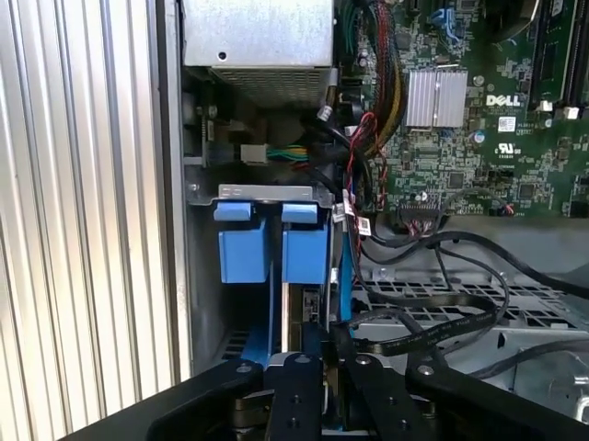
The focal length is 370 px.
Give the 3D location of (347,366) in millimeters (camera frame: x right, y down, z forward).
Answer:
(15, 40, 104)

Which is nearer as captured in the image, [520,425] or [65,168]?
[520,425]

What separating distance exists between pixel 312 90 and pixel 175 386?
168mm

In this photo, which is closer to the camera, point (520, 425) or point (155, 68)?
point (520, 425)

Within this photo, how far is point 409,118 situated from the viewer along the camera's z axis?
0.287 meters

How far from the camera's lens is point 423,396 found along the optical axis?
0.300ft

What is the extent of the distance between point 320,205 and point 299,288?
44 mm

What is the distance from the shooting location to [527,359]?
220 millimetres

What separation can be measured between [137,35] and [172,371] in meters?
0.317

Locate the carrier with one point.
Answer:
(336, 294)

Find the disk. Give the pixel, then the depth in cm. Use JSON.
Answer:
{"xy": [305, 255], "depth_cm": 17.5}

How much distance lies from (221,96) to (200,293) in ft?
0.346

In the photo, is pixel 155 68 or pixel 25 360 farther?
pixel 25 360

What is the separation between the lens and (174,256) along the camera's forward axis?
16.8 cm

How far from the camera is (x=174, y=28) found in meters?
0.145

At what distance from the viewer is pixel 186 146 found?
0.165 metres

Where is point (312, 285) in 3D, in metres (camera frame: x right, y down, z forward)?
(0.009, 0.030, 0.184)

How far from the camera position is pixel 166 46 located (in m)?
0.148

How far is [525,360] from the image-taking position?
0.735 feet
